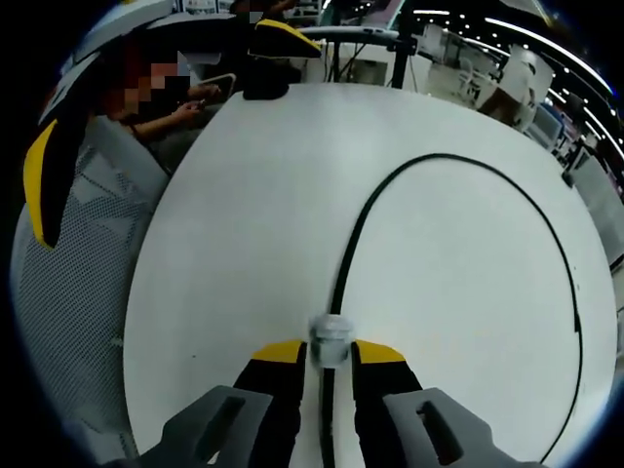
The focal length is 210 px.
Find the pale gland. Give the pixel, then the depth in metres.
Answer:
(331, 334), 0.108 metres

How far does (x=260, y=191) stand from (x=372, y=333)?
160mm

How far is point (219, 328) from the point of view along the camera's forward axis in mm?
128

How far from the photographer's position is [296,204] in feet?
0.600

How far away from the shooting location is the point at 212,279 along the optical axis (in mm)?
146

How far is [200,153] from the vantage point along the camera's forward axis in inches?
9.14

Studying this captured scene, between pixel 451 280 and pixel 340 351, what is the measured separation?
0.110m

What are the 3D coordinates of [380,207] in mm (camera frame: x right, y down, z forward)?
(54, -34, 183)

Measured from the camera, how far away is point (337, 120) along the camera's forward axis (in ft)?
0.873

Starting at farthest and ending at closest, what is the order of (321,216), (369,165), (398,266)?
(369,165)
(321,216)
(398,266)

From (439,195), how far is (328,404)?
21.7 cm

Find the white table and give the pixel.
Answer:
(225, 253)

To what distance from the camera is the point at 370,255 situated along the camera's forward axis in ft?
0.520

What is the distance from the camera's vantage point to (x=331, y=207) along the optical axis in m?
0.182

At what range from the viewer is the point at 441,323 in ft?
0.428

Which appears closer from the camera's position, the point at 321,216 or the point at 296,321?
the point at 296,321

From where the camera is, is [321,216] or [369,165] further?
[369,165]

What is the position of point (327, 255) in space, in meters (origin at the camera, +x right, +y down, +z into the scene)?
(0.004, 0.009, 0.158)

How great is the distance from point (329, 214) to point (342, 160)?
0.259 feet
